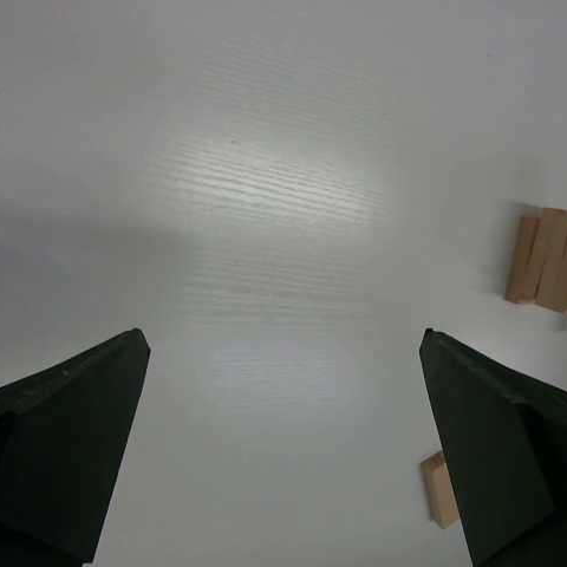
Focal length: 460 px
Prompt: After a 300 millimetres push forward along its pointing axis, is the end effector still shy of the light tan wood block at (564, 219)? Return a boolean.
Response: False

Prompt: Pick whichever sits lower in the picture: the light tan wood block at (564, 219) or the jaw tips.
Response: The jaw tips.

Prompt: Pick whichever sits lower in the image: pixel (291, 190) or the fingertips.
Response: The fingertips.

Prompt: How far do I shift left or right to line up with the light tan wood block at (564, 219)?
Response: Right: 212 millimetres.

